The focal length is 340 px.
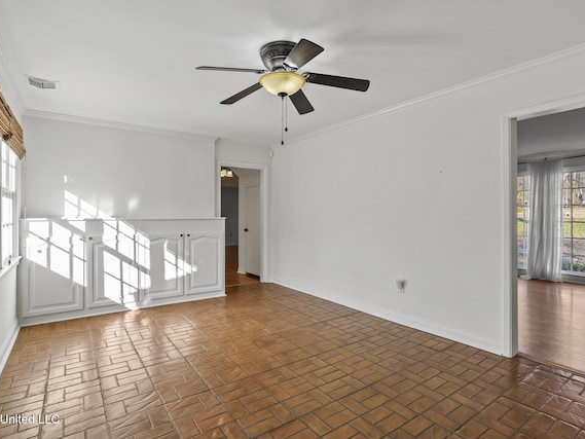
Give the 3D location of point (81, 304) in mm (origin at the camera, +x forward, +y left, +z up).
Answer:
(4149, 2538, -1028)

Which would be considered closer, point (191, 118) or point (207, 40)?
point (207, 40)

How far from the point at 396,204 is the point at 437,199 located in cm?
51

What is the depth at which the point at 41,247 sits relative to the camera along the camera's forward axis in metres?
3.93

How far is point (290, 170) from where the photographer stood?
5.75 metres

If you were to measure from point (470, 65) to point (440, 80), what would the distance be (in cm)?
34

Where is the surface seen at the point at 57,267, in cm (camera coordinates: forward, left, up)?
(401, 274, -56)

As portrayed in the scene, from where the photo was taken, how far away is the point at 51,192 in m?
4.29

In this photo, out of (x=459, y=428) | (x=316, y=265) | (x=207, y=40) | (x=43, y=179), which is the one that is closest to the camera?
(x=459, y=428)

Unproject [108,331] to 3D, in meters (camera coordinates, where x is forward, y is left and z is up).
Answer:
(3.67, 1.96, -1.20)

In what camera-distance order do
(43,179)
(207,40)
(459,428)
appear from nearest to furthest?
1. (459,428)
2. (207,40)
3. (43,179)

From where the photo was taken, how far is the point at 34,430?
2.02m

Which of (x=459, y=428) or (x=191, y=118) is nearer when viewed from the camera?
(x=459, y=428)

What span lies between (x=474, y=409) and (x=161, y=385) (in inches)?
85.0

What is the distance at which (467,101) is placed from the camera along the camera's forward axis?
322 centimetres

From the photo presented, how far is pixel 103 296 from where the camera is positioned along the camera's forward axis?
4.29 meters

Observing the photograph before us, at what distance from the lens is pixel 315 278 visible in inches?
205

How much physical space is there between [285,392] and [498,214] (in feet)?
7.71

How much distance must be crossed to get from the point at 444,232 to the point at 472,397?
159cm

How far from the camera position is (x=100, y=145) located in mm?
4587

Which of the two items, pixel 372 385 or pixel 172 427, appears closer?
pixel 172 427

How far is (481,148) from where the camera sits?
10.2 feet

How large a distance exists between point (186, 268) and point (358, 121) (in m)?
3.12
